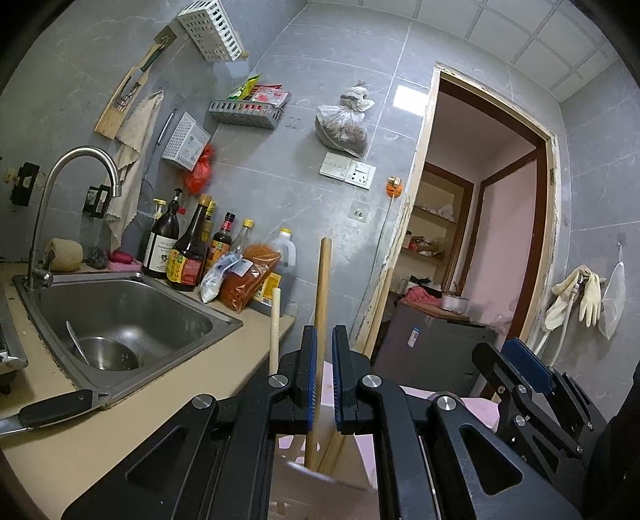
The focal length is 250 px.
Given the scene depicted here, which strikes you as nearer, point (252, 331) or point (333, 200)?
point (252, 331)

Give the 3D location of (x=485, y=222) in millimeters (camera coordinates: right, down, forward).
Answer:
(1330, -383, 1641)

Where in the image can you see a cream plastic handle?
(274,332)

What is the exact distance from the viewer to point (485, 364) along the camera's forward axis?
0.126m

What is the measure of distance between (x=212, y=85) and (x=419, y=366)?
60.33 inches

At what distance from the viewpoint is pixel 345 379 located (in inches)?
3.33

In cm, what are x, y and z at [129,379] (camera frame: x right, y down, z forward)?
(-22.1, 12.6, 19.6)

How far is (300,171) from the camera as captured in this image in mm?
769

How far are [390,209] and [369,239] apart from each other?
0.412 ft

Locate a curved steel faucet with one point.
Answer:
[47, 191]

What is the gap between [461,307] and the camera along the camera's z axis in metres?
1.394

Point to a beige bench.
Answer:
(132,424)

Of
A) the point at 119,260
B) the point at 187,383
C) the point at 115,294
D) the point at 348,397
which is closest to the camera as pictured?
the point at 348,397

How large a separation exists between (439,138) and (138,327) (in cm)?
246.1

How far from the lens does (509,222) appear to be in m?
1.297

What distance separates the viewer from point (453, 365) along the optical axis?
1115mm

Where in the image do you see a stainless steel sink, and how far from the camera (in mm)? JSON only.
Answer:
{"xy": [119, 315], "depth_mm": 453}

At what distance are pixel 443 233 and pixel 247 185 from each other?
6.244ft

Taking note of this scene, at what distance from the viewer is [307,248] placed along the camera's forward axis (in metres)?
0.772

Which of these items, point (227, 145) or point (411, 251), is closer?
point (227, 145)

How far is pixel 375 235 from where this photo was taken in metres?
0.764
